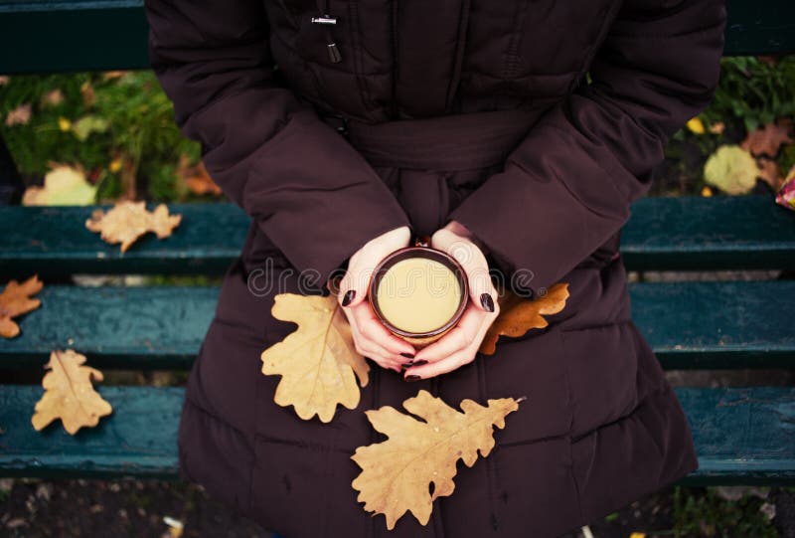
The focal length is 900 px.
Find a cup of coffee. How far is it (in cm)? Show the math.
Location: (418, 293)
Endpoints: (370, 283), (466, 303)
Apparent span = √((466 − 370)² + (303 − 283)²) = 98 px
True span ≈ 8.4 cm
Distance = focal length × true span ÷ apparent span = 900 × 8.4 ÷ 98 = 77.1 cm
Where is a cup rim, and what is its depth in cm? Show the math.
Location: (428, 256)
Endpoints: (369, 283), (468, 288)
Apparent span = √((468 − 369)² + (288 − 283)²) = 99 px
True span ≈ 8.6 cm
Distance = focal length × true span ÷ apparent span = 900 × 8.6 ÷ 99 = 78.2 cm
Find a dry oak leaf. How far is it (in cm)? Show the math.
Location: (422, 451)
Endpoints: (357, 499), (522, 398)
Apparent span = √((522 − 357)² + (499 − 398)²) = 193 px
True span ≈ 17.2 cm
Distance = focal length × true span ÷ apparent span = 900 × 17.2 ÷ 193 = 80.2 cm
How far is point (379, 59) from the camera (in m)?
0.774
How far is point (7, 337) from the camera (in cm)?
106.7
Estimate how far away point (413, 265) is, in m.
0.772
